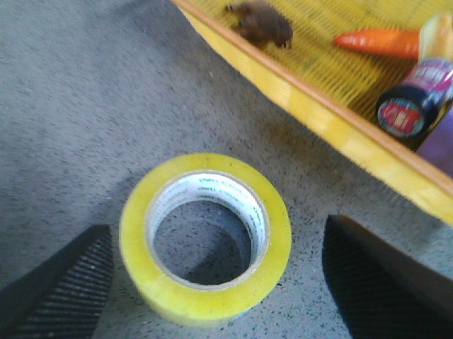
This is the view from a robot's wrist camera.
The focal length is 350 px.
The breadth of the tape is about 106 millimeters.
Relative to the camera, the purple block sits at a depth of 268 millimeters.
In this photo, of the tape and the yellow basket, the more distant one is the yellow basket.
